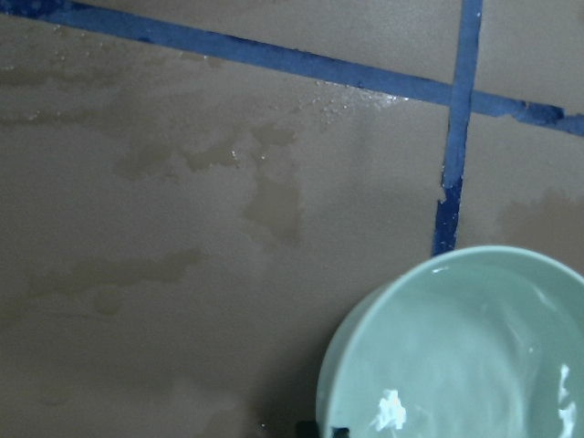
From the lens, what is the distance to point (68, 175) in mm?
157

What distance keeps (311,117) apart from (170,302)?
92mm

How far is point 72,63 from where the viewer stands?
0.520 feet

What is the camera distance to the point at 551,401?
0.172 meters

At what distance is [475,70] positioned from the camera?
0.185 metres

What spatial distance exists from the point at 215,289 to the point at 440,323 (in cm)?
9.0

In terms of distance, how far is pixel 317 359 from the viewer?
0.556 feet

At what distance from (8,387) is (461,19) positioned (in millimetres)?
232

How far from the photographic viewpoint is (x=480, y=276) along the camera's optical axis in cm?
16.5

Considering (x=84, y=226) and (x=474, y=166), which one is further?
(x=474, y=166)

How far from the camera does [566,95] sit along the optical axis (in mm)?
192

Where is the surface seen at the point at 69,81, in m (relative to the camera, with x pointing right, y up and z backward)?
(-0.083, 0.052, -0.158)

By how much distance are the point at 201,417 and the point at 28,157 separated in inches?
4.57

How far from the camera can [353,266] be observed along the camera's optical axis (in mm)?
173

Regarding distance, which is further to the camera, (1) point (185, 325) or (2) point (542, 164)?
(2) point (542, 164)

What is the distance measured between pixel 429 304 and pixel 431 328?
1.0 centimetres

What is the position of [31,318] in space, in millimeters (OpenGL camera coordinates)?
(-94, -35, -153)

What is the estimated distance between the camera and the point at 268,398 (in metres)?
0.166

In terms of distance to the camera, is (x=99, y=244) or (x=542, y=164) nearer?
(x=99, y=244)

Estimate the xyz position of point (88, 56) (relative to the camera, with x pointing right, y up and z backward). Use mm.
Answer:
(-77, 62, -160)

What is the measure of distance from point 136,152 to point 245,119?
4.4 cm
